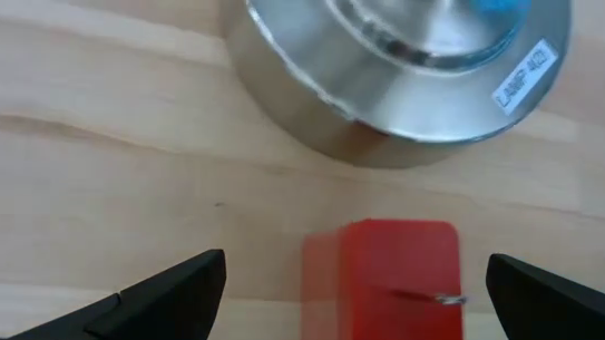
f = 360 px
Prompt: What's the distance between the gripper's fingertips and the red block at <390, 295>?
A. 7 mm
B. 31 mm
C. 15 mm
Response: B. 31 mm

